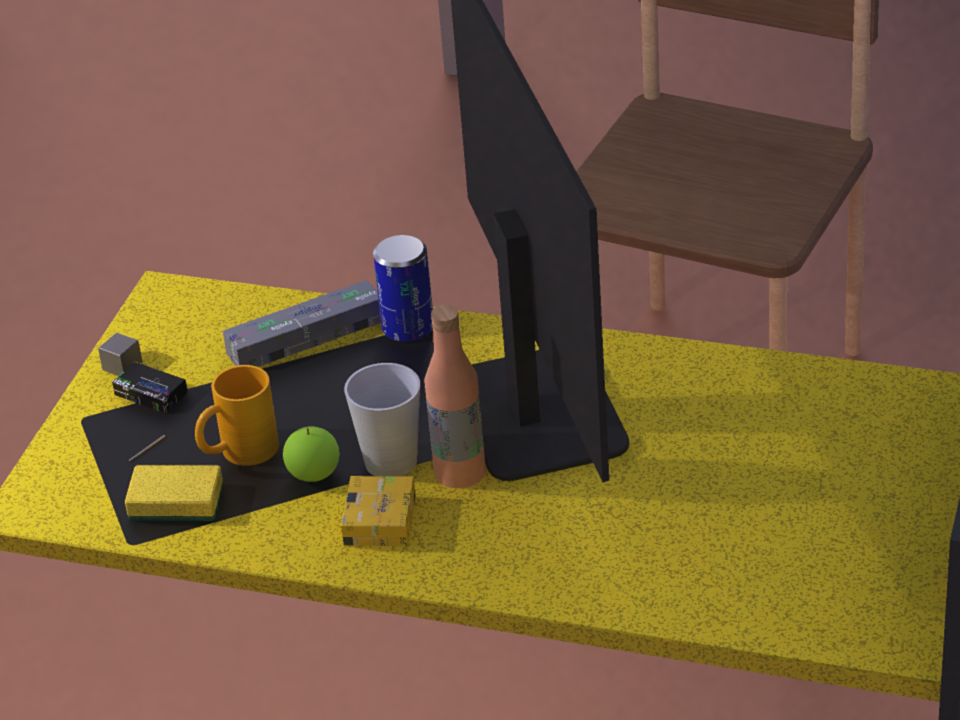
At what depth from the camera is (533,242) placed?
277.0cm

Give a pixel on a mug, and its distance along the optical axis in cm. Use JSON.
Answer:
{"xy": [241, 416], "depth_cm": 289.5}

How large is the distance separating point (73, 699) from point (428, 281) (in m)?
1.219

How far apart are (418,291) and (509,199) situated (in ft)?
0.840

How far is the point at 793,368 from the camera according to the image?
301.6 cm

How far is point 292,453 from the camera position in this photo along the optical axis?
9.438 feet

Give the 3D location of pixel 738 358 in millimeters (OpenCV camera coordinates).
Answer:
(314, -2, 3038)

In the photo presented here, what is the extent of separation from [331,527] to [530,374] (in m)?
0.293

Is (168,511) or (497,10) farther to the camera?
(497,10)

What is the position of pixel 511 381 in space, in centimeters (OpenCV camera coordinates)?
(3.7, 2.5, 294.0)

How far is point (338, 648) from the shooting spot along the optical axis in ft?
13.100

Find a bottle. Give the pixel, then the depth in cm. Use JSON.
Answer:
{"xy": [453, 406], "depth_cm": 280.8}

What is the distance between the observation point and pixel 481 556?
2789 mm

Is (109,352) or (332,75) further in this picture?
(332,75)

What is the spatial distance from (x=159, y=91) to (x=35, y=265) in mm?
650

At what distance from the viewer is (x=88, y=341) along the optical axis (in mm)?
4687

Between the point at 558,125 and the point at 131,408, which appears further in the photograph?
the point at 558,125

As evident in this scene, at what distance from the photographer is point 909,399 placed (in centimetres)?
295.4

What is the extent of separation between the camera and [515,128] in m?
2.733
